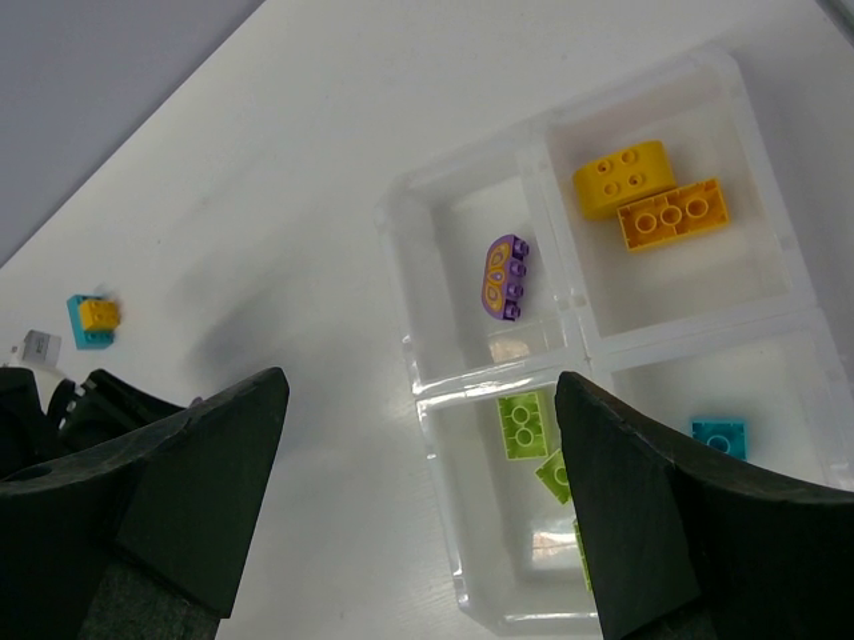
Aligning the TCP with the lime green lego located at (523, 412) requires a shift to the right.
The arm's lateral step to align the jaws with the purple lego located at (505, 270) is 5.3 cm right.
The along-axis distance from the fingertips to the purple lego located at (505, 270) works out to 18.9 cm.
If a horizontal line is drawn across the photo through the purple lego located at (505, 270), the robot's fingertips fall below it.
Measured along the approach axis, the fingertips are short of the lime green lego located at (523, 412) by 11.3 cm.
